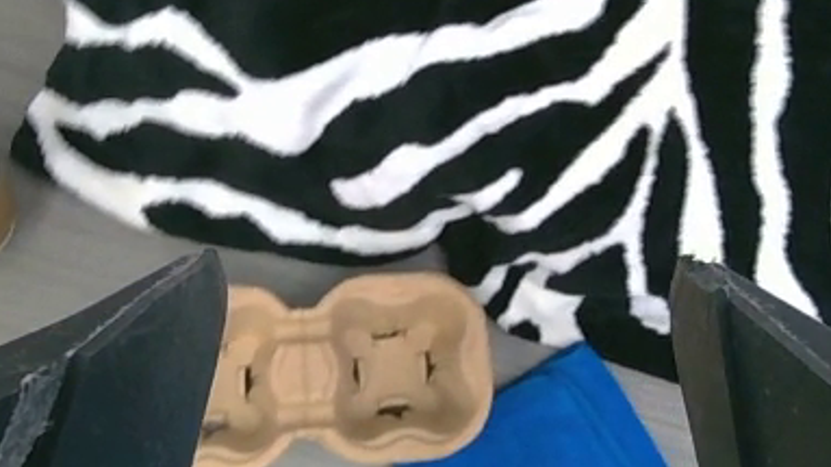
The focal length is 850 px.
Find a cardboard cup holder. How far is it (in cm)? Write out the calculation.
Position in the image: (378, 372)
Endpoints: (331, 294), (345, 456)
Apparent size = sqrt((345 - 331)^2 + (456 - 294)^2) = 163 px
True size: about 9.0 cm
Depth = focal length * true size / apparent size = 850 * 9.0 / 163 = 46.9 cm
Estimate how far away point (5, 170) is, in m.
0.529
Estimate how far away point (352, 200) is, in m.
0.493
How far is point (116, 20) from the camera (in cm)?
48.3
